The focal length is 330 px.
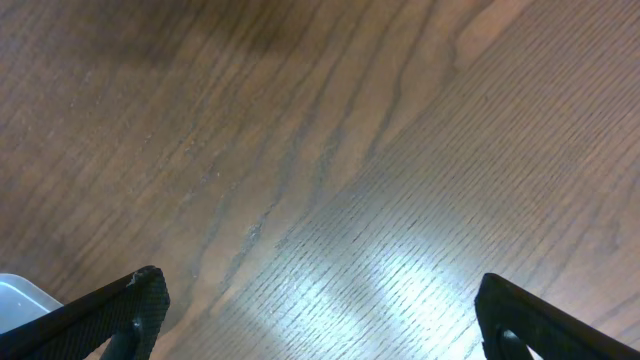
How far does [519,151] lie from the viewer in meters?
0.210

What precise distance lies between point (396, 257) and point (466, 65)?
0.129 meters

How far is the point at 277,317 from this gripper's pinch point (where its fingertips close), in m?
0.143

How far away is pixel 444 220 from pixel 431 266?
3.4 centimetres

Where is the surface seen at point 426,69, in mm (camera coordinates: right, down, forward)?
(66, -66, 194)

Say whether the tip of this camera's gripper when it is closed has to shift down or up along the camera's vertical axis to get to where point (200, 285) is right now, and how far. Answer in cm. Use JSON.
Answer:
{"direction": "down", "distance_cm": 3.5}

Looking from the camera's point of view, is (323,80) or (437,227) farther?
(437,227)

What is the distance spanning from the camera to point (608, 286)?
0.239 m

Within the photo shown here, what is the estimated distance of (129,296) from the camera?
81mm

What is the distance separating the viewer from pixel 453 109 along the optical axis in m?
0.201

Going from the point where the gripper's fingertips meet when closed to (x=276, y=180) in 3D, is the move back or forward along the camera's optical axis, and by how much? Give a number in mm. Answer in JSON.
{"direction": "forward", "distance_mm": 106}

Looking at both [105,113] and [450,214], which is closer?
[105,113]

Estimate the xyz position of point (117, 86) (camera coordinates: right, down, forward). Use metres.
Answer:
(-0.113, -0.052, 0.182)

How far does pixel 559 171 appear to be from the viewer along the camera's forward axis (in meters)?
0.215

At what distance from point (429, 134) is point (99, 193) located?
205 millimetres

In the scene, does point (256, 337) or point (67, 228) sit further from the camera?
point (256, 337)

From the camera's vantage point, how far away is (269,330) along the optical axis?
223 mm

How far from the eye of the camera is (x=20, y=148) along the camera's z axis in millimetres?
185

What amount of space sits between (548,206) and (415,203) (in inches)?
3.73

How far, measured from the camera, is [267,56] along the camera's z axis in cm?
18.5

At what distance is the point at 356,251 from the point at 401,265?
0.110ft

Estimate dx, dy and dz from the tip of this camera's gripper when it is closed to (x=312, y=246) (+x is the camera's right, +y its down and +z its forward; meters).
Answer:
(-0.003, 0.009, 0.118)

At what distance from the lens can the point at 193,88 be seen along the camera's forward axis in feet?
0.610

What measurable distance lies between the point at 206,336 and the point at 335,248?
0.108 meters

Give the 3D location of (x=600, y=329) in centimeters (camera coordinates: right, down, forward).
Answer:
(21.7, 11.6, 24.7)
